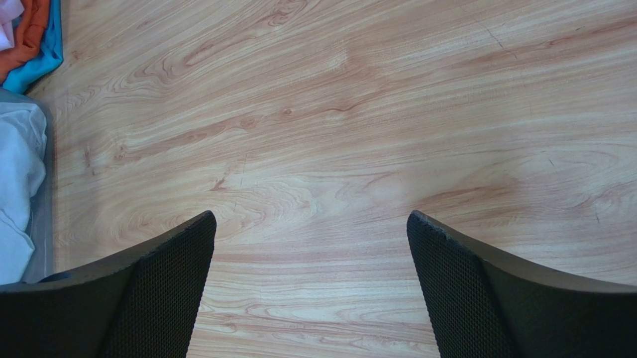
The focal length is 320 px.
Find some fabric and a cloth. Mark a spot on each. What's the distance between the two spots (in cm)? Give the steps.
Fabric: at (16, 55), depth ≈ 51.3 cm
Cloth: at (23, 120), depth ≈ 52.8 cm
Gap in the image plane ≈ 10.1 cm
Depth gap = 52.8 - 51.3 = 1.5 cm
Total distance = √(gap in the image plane² + depth gap²) = √(10.1² + 1.5²) = 10.2 cm
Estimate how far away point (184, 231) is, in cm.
11.4
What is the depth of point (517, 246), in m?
0.209
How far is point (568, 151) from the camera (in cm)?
19.9
